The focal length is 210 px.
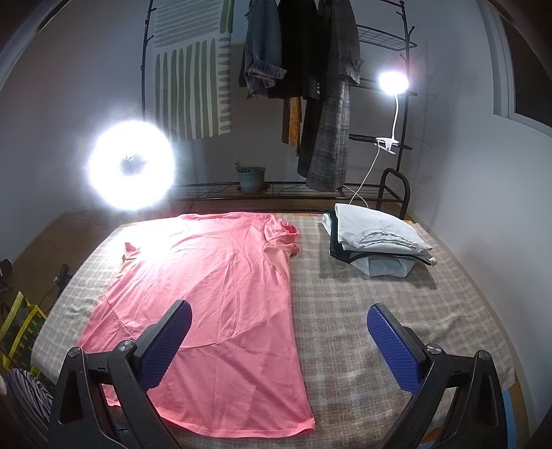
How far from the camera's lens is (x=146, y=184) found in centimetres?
68.9

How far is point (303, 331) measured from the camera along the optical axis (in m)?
0.368

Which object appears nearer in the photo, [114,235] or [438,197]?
[114,235]

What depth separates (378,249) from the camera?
0.493 metres

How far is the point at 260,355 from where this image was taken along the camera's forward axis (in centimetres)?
32.6

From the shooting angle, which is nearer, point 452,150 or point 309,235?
point 309,235

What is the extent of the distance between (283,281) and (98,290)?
502 mm

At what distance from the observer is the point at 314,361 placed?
31.5 cm

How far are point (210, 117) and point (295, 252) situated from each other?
85.6 cm

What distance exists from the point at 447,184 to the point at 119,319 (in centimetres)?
168.0

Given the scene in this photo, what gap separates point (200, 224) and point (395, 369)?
683mm

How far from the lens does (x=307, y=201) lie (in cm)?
118.1

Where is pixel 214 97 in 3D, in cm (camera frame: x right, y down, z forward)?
(-32.1, -71.7, 87.6)

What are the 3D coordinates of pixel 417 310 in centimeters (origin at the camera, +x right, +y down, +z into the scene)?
(30.8, 15.4, 38.9)

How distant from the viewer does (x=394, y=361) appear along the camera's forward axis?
0.076 metres

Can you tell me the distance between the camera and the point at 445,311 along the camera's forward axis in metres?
0.376

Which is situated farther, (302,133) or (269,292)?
(302,133)

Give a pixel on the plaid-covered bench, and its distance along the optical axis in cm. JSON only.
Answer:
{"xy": [362, 311], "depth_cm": 39.9}
